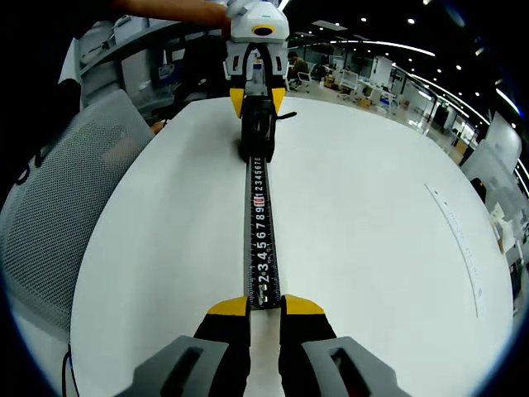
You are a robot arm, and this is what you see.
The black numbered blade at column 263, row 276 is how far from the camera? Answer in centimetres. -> 13.0cm
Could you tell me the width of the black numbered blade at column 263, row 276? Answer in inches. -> 0.9in
